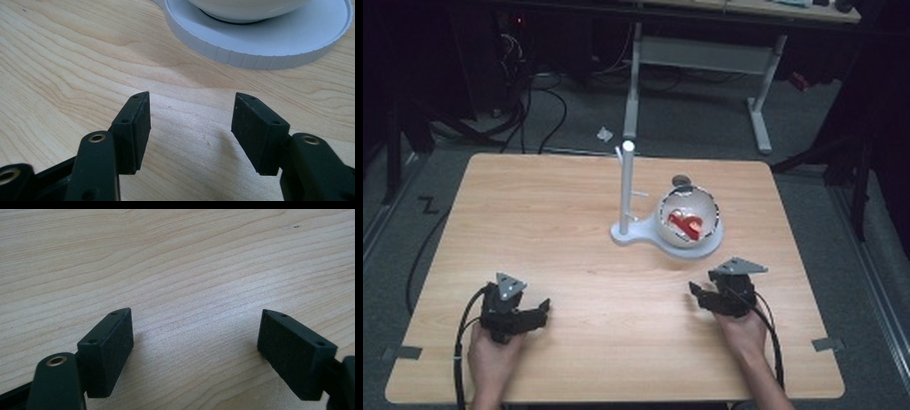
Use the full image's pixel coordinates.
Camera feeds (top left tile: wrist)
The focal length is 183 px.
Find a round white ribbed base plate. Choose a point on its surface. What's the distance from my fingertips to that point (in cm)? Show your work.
Where the fingertips would meet: at (191, 111), depth ≈ 11.2 cm
Round white ribbed base plate: at (269, 46), depth ≈ 13.6 cm
Ahead = object depth − fingertip depth = 13.6 − 11.2 = 2.4 cm
Right of the fingertips ≈ 6.0 cm
Down from the fingertips ≈ -4.7 cm
Straight-line distance = √(ahead² + right² + down²) = √(2.4² + 6.0² + (-4.7)²) = 8.0 cm
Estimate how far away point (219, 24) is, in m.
0.151
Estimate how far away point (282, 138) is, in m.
0.072
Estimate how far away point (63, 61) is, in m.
0.154
